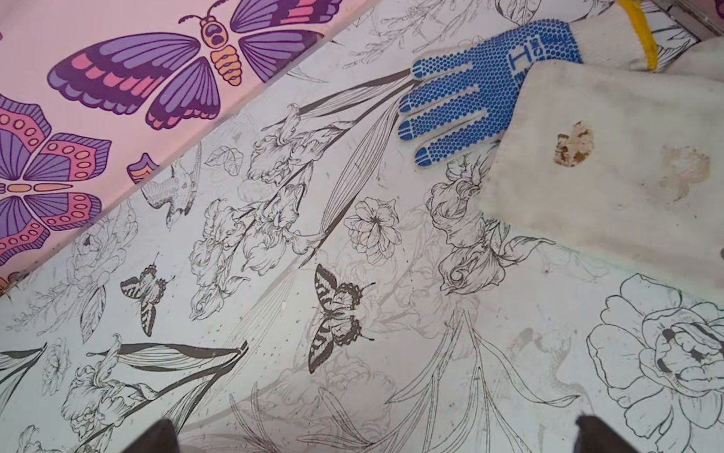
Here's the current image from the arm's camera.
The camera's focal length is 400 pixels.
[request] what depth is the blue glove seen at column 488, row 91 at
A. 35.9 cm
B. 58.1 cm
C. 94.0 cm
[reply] A.
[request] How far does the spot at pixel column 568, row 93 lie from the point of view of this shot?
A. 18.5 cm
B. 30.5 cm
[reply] B.
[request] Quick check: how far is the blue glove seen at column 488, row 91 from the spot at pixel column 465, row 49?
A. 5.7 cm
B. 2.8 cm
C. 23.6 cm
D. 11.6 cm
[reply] A.
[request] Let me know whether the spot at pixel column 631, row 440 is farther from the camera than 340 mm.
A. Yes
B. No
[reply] B.
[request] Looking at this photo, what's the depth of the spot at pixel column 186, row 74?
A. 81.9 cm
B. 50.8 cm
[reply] B.
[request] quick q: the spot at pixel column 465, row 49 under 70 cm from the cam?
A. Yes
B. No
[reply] A.
